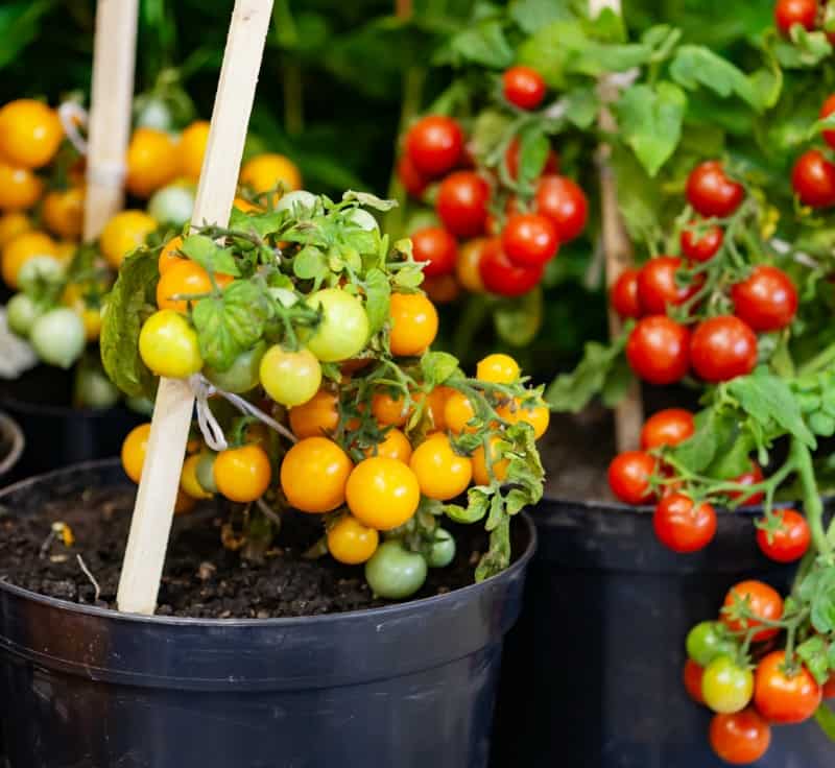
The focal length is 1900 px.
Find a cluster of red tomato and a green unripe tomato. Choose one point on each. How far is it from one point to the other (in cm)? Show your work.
Cluster of red tomato: at (471, 213), depth ≈ 88.3 cm
Green unripe tomato: at (337, 326), depth ≈ 61.5 cm
Offset in the image plane ≈ 7.9 cm
Depth offset = 88.3 - 61.5 = 26.8 cm
Straight-line distance = √(offset in the image plane² + depth offset²) = √(7.9² + 26.8²) = 27.9 cm
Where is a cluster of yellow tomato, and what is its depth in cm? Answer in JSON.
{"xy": [366, 478], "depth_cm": 65.0}
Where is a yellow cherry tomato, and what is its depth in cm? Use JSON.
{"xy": [315, 475], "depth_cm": 65.8}
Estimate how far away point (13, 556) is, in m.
0.725
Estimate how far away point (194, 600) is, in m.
0.692
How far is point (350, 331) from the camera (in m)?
0.618
